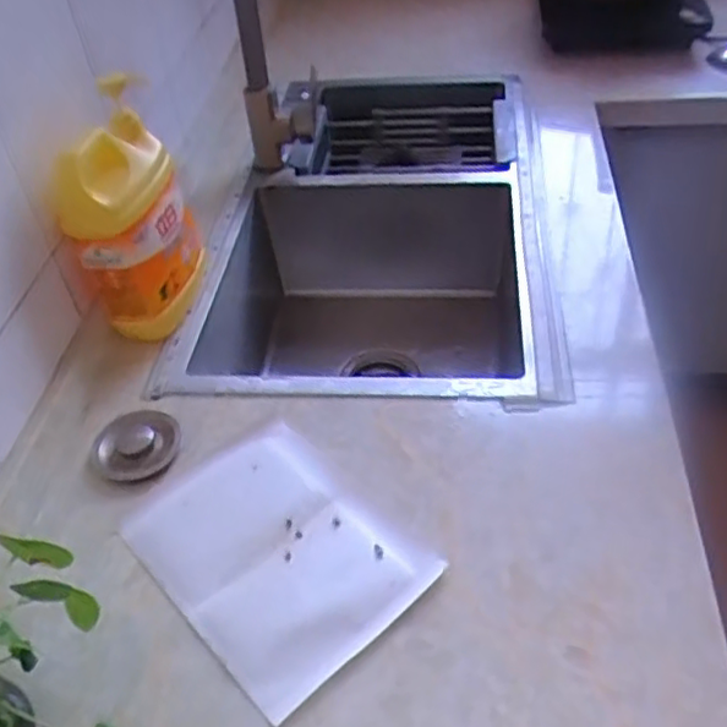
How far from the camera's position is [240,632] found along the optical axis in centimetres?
59.5

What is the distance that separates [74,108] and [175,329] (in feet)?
0.820

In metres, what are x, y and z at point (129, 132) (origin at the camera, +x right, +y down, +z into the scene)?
(-0.238, -0.235, 0.775)

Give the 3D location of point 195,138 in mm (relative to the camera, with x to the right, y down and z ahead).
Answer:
(-250, -334, 1131)

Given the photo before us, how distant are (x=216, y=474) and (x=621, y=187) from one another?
1.027 meters

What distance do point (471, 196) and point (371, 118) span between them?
291 millimetres

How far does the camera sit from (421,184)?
1.131 metres

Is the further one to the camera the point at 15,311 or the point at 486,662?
the point at 15,311

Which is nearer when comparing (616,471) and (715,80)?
(616,471)

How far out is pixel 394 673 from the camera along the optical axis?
1.872 ft

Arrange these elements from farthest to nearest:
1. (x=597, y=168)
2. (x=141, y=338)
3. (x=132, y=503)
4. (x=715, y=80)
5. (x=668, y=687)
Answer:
(x=597, y=168) > (x=715, y=80) > (x=141, y=338) > (x=132, y=503) > (x=668, y=687)

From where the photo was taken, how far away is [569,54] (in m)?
1.699

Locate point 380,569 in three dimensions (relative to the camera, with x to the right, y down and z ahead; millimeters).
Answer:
(14, 172, 628)

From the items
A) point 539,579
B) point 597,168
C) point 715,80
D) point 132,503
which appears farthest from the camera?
point 597,168

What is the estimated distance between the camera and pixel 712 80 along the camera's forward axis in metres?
1.098

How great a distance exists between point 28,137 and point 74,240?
106 millimetres

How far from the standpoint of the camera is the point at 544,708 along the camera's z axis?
54.9 centimetres

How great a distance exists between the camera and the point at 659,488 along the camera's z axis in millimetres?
669

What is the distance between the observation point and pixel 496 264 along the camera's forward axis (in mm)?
1284

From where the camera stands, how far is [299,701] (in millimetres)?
553

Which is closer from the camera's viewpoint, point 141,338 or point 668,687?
point 668,687

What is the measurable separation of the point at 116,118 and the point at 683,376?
137.6 cm

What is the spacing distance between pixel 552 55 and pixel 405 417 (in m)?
1.282
